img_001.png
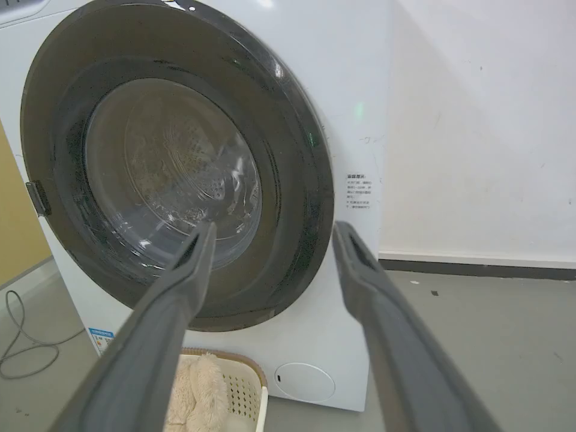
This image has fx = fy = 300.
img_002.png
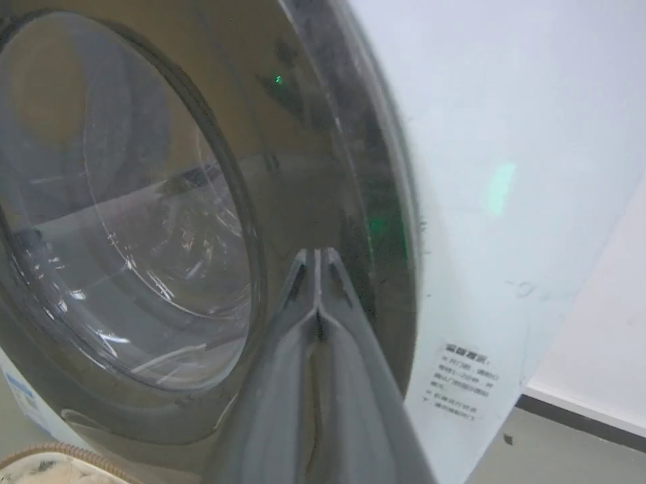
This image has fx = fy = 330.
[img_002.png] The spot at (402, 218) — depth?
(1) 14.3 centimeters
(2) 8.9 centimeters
1
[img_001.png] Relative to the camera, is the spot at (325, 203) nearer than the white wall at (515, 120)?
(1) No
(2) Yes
2
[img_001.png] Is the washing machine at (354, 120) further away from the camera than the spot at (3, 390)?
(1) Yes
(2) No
2
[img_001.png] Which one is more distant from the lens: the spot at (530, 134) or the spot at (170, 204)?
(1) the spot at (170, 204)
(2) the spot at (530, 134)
2
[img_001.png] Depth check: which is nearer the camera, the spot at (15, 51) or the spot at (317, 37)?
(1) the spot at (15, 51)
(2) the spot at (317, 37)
2
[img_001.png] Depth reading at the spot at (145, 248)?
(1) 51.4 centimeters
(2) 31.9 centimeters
1
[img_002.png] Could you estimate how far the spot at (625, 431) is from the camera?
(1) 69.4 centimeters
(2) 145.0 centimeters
1
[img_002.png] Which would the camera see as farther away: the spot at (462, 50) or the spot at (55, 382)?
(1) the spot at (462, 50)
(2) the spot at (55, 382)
2
